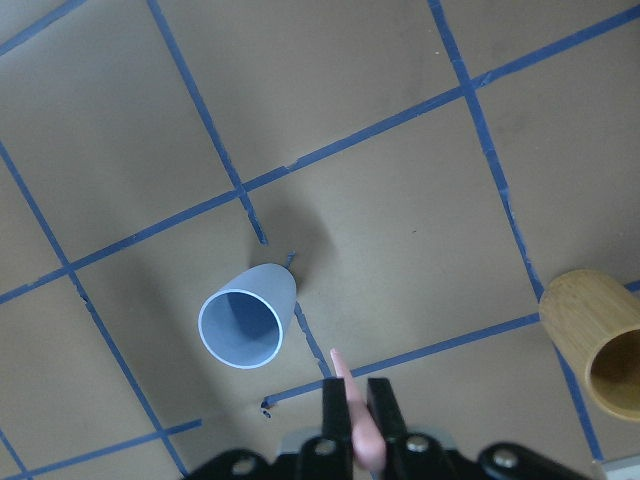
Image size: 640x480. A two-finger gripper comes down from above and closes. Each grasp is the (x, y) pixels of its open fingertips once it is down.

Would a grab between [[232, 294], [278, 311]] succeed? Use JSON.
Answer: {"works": false, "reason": "too_narrow"}

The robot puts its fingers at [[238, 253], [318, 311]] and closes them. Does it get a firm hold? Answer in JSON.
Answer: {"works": false, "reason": "slips"}

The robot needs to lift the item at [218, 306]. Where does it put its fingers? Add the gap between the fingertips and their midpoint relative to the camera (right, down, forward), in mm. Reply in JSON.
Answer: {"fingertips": [[211, 287], [288, 343]], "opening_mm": 90, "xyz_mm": [-71, 74, 436]}

